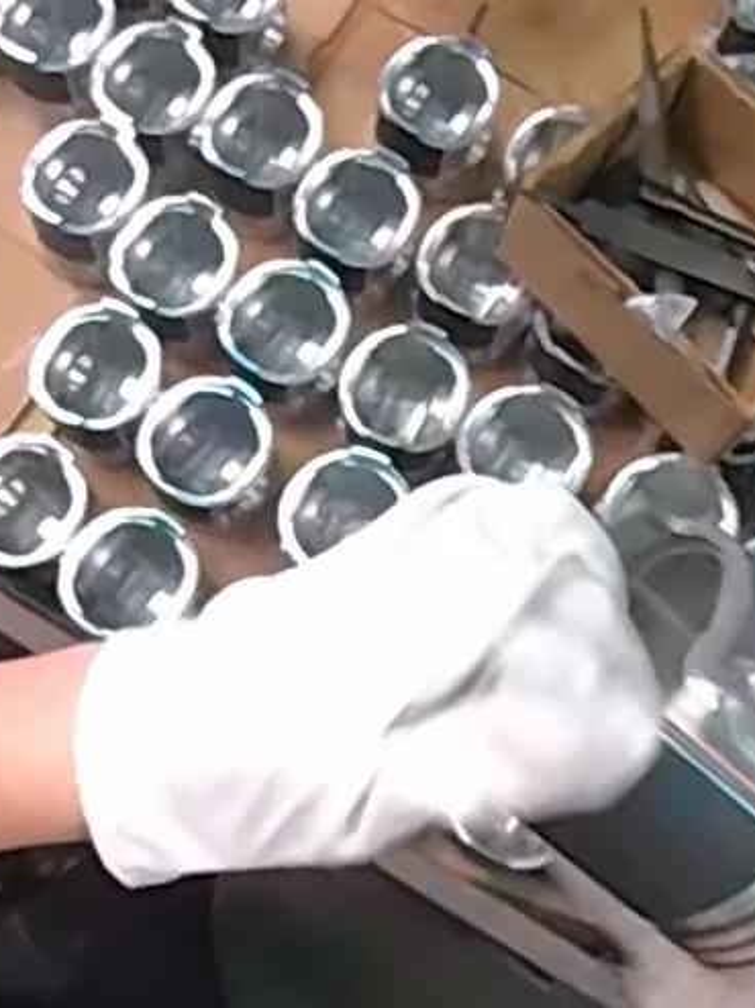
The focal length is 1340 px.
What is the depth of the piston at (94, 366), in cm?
89.4
